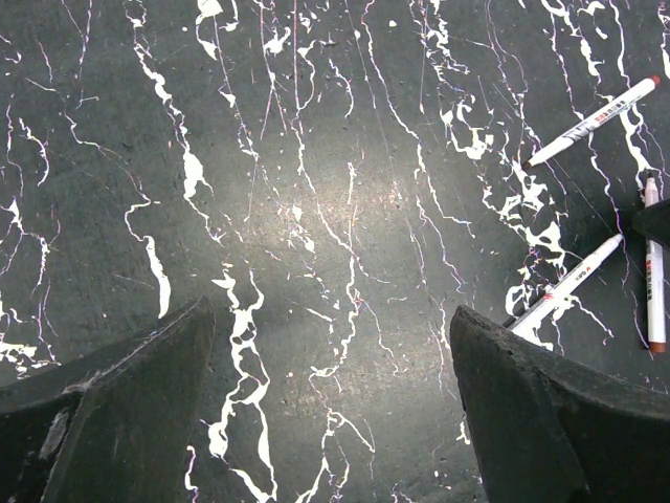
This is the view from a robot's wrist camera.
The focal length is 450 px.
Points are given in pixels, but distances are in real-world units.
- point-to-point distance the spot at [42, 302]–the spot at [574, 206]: 35.5 centimetres
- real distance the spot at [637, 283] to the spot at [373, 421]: 22.3 centimetres
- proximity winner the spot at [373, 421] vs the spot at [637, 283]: The spot at [373, 421]
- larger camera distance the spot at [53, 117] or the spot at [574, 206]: The spot at [574, 206]
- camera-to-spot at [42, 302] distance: 25.7 centimetres
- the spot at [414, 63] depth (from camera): 31.0 centimetres
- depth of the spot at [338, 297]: 29.1 centimetres
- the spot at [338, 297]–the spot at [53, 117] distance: 20.1 centimetres
